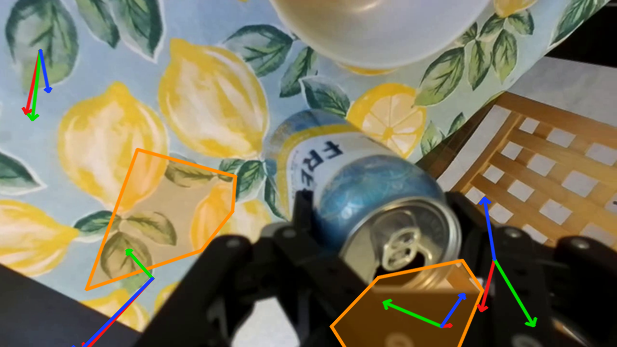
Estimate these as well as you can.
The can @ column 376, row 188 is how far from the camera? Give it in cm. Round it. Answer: 14 cm
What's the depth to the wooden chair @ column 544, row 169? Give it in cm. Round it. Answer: 60 cm
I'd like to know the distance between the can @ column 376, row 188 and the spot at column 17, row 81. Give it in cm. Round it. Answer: 22 cm
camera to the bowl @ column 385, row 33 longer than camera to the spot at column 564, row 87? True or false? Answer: False
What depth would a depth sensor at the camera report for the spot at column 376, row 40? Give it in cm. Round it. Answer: 21 cm
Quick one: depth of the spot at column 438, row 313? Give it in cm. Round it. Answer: 9 cm
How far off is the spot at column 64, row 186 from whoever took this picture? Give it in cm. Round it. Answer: 24 cm
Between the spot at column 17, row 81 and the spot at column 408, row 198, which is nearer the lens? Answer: The spot at column 408, row 198
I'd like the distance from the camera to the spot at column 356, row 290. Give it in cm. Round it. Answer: 9 cm
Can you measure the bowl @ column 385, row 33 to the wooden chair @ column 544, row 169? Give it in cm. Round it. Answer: 52 cm
